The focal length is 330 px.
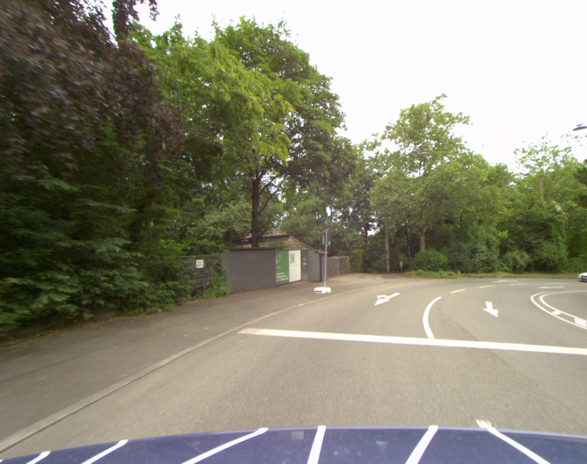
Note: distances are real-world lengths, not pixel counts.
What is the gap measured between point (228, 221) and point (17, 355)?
833 inches

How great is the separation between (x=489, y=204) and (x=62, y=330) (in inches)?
1192

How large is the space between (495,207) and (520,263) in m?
9.88

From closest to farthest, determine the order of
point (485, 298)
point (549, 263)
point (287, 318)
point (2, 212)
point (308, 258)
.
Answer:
point (2, 212) < point (287, 318) < point (485, 298) < point (308, 258) < point (549, 263)

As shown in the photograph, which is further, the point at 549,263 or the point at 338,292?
the point at 549,263

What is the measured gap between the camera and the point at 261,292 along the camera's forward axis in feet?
50.2

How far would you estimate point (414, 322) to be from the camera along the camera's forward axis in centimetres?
913

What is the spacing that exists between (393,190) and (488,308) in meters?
18.2

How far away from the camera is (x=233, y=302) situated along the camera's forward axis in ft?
39.6

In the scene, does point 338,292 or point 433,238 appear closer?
point 338,292

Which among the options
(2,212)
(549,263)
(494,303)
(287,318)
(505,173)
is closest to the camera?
(2,212)

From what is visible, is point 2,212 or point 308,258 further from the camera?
point 308,258

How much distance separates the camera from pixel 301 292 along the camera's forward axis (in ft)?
50.6

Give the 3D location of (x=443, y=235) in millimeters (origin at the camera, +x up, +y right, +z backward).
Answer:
(-454, 16672, -35134)

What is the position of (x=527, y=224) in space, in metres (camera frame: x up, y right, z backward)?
(0.87, 26.36, -34.89)

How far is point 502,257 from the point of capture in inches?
1429

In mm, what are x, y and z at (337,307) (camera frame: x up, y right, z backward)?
(-2815, 1706, -11953)

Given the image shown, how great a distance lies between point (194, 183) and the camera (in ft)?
63.5

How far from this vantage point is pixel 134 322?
844 cm

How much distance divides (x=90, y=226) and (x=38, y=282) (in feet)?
5.79

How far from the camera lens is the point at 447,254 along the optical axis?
30.9 meters

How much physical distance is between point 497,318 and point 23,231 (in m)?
12.2

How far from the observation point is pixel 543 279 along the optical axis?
1288 inches
